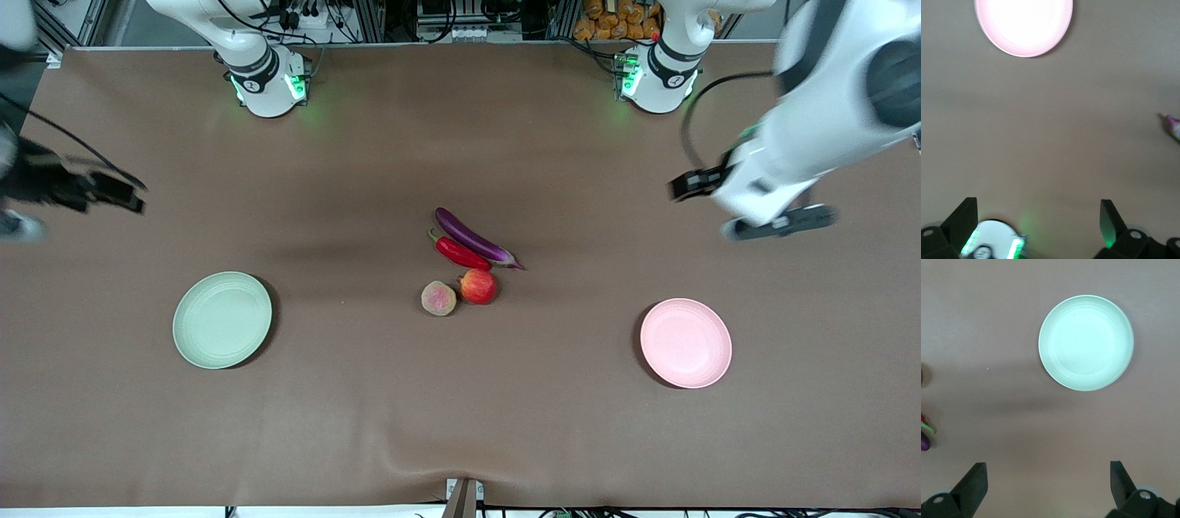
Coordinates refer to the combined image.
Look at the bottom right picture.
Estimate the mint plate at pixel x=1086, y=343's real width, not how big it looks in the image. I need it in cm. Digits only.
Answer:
23.1
